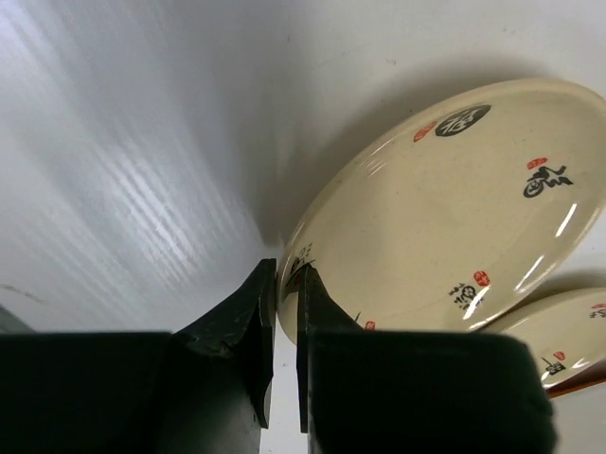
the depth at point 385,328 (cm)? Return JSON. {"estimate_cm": 20.0}
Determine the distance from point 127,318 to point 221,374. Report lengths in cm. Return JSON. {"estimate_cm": 12.8}
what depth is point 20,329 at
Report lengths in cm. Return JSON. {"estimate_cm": 15.5}
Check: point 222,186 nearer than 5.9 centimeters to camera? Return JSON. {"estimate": false}
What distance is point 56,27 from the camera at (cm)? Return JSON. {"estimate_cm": 9.1}
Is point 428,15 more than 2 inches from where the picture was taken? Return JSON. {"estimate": true}
